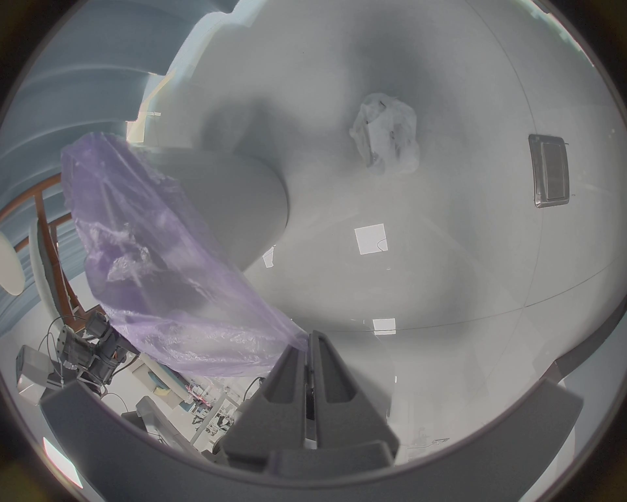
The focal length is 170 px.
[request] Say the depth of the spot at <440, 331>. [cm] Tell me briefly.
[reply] The spot at <440, 331> appears at a camera distance of 28.1 cm.
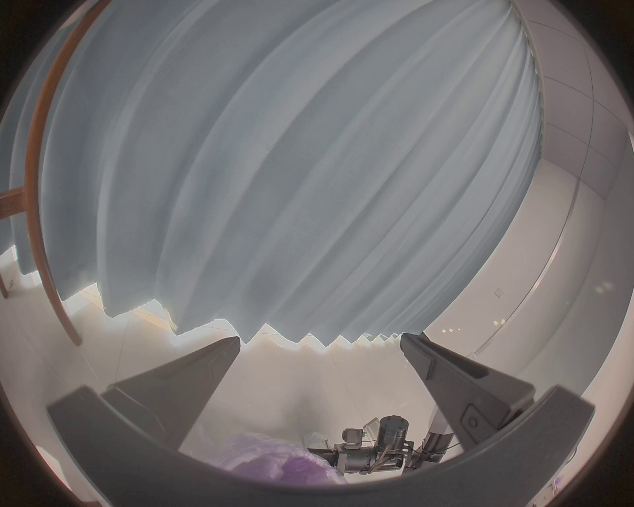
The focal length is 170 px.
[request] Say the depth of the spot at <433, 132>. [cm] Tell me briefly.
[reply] The spot at <433, 132> appears at a camera distance of 35.9 cm.
